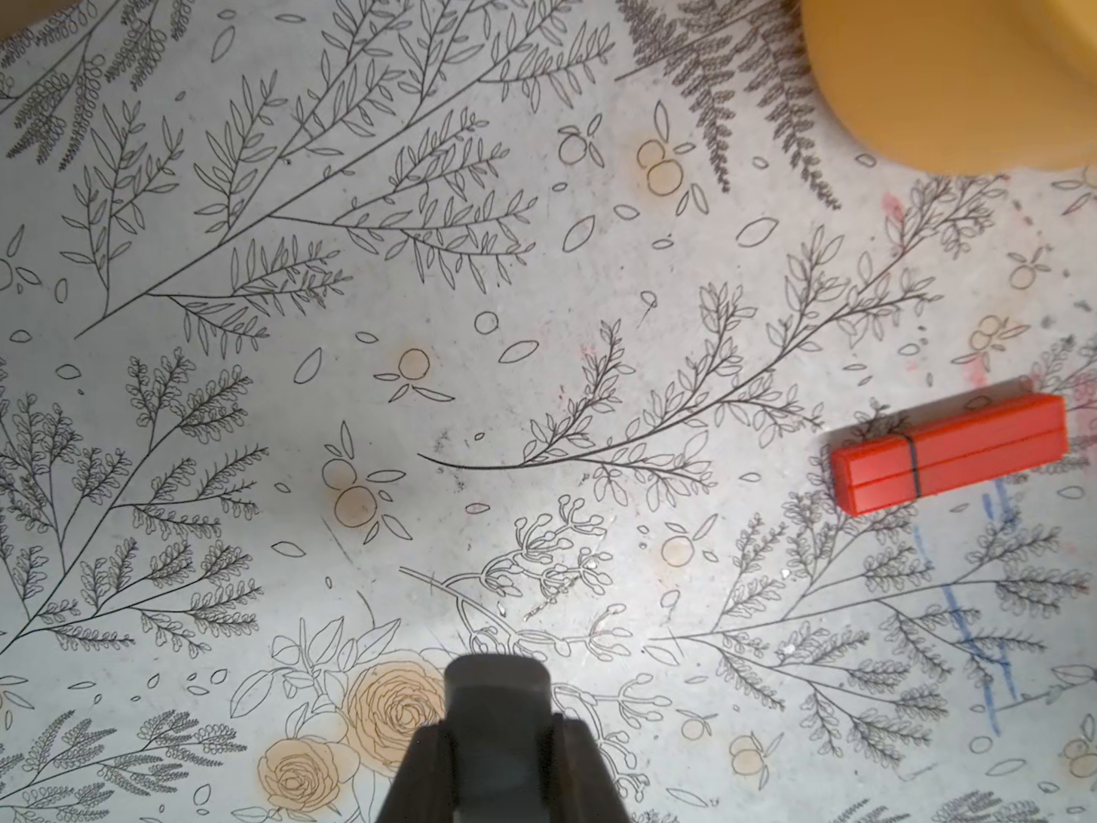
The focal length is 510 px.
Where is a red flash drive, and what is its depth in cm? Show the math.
Position in the image: (949, 454)
Edge pixels: (941, 420), (960, 486)
Apparent size = √((960 - 941)² + (486 - 420)²) = 69 px
True size ≈ 1.7 cm
Depth = focal length · true size / apparent size = 510 · 1.7 / 69 = 12.6 cm
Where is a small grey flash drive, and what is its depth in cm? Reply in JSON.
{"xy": [497, 688], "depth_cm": 8.5}
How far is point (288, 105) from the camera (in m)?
0.13
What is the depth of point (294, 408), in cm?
14.2
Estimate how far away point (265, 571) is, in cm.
15.2
